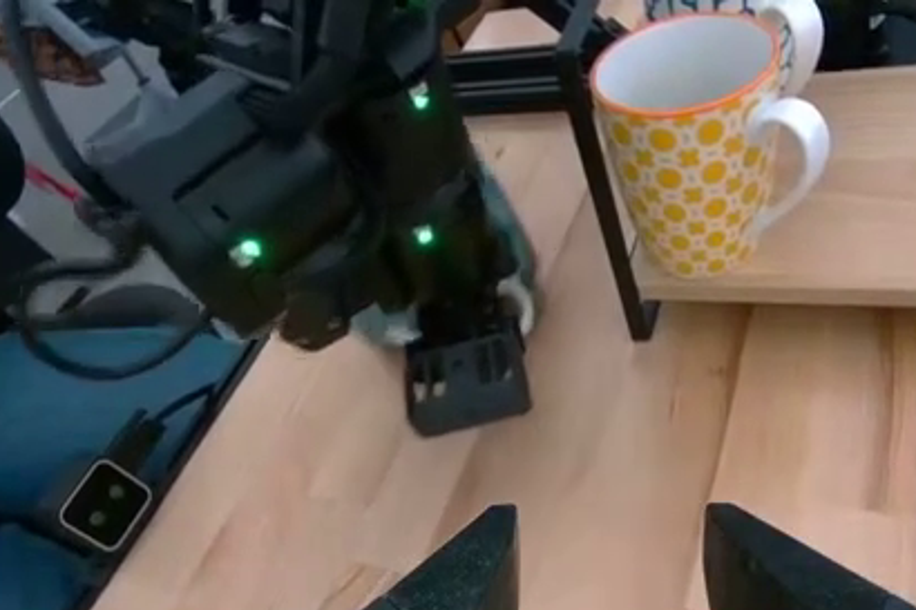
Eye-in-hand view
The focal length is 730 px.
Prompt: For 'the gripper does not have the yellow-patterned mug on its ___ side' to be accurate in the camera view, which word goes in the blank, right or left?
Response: left

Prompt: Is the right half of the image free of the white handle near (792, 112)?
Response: no

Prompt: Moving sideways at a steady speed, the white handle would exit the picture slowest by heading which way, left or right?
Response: left

